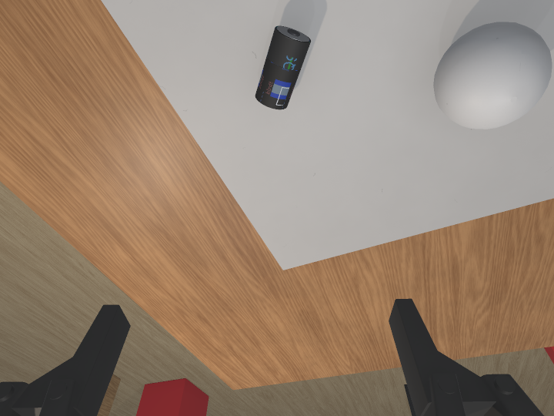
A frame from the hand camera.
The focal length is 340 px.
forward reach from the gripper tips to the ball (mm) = 135
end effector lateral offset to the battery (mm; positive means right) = 10
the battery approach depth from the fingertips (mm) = 172
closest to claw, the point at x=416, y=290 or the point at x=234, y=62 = point at x=234, y=62
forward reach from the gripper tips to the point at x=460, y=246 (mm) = 204
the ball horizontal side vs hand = right
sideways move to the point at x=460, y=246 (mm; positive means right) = 217
